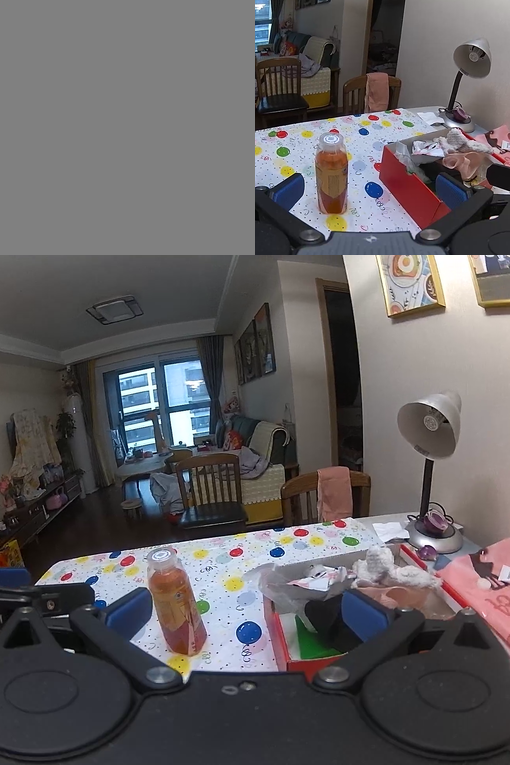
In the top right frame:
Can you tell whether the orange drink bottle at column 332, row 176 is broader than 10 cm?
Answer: no
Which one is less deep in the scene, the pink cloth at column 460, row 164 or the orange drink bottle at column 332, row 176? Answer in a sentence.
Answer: Comparing the pink cloth at column 460, row 164 and the orange drink bottle at column 332, row 176, the smaller distance from the camera belongs to the orange drink bottle.
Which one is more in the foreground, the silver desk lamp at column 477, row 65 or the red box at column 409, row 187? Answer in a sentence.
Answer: Out of the silver desk lamp at column 477, row 65 and the red box at column 409, row 187, closest to the camera is the red box.
